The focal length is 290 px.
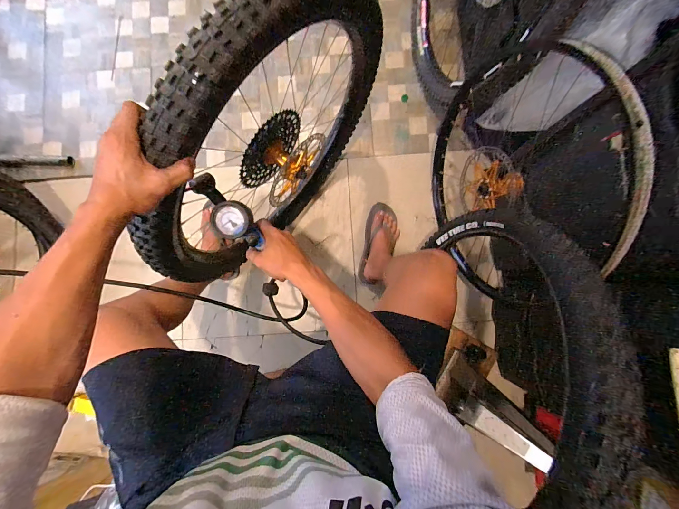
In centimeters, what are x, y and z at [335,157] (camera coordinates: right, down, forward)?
(-1.2, -31.9, 95.3)

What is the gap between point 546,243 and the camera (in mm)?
643

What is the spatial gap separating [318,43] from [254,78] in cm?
25.9

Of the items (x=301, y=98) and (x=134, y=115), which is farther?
(x=301, y=98)

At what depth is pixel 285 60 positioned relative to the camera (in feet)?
3.414

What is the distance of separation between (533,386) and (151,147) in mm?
990

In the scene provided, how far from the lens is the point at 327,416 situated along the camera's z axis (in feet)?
1.621

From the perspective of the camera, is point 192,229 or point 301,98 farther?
point 301,98

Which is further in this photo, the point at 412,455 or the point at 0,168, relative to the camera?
the point at 0,168

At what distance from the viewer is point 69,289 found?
0.294 meters

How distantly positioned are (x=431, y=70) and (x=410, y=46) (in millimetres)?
152

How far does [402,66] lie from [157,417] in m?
1.235

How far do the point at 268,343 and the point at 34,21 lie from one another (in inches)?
59.04

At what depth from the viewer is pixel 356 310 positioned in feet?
1.465

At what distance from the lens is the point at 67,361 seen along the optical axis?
0.924 feet

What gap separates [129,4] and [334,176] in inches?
40.88

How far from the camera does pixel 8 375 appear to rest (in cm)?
24.1

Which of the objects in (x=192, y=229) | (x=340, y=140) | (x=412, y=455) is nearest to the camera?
(x=412, y=455)

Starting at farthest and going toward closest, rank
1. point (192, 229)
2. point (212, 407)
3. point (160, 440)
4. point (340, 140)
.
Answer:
point (340, 140) → point (192, 229) → point (212, 407) → point (160, 440)

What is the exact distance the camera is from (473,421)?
0.832 meters

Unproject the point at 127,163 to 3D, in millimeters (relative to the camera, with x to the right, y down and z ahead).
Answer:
(-246, -106, 338)

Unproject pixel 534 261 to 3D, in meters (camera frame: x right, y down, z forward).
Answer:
(0.464, 0.016, 0.691)

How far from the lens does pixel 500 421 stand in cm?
77.9
